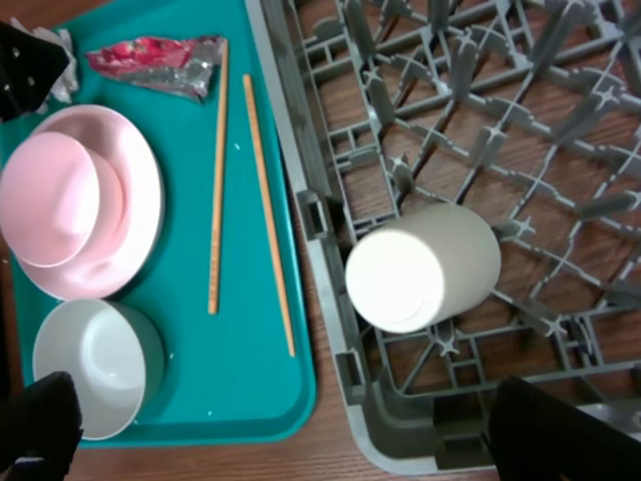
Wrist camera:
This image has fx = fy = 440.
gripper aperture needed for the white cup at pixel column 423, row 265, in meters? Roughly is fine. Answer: Around 0.06 meters across.
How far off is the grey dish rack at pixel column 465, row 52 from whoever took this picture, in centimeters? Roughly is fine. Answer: The grey dish rack at pixel column 465, row 52 sits about 24 centimeters away.
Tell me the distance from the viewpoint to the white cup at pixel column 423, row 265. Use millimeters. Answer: Depth: 217 millimeters.
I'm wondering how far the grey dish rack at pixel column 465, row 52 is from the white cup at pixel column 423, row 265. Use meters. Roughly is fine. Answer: Around 0.12 meters.
